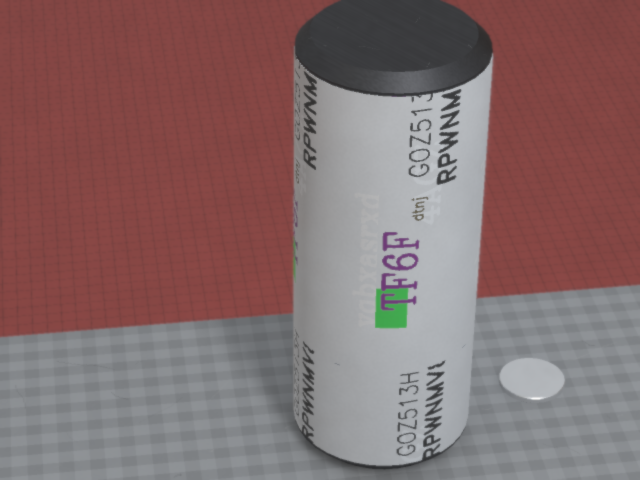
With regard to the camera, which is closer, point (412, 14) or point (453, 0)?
point (412, 14)

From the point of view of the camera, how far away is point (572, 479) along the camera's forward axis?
1.805ft

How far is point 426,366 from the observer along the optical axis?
53.0cm

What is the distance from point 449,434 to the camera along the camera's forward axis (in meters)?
0.552

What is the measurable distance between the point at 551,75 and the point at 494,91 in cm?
7.6

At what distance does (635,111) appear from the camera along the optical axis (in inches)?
79.23

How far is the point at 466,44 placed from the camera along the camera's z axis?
0.490 meters

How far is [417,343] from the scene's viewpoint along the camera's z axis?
52.3cm

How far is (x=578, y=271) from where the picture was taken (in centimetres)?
176.3

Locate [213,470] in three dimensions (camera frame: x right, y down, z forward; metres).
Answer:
(-0.031, 0.068, 0.552)

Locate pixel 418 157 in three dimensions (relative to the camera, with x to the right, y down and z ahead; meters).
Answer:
(0.026, -0.022, 0.488)

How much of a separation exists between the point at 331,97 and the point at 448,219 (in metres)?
0.049

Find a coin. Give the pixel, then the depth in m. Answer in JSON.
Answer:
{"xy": [531, 380], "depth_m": 0.585}

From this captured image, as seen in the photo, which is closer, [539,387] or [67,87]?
[539,387]

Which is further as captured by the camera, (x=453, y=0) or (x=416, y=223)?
(x=453, y=0)

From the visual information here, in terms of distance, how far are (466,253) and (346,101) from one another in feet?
0.208

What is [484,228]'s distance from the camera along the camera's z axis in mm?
1822
